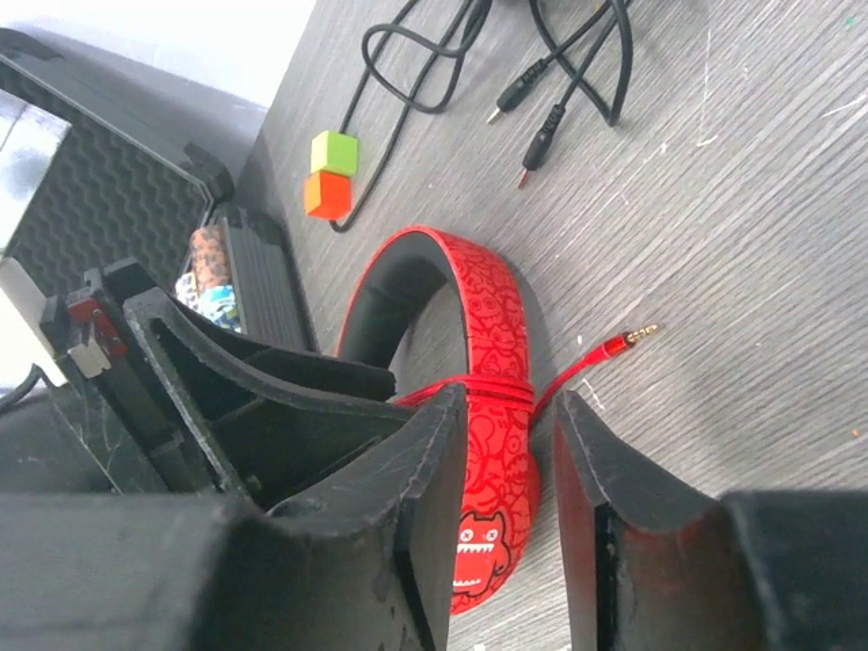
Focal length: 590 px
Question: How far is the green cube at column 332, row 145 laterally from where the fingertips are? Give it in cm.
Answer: Close to 12.7 cm left.

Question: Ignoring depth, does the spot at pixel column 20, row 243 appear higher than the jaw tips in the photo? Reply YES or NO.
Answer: YES.

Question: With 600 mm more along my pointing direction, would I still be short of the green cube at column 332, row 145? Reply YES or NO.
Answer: NO

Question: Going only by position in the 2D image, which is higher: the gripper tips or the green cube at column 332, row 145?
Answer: The green cube at column 332, row 145 is higher in the 2D image.

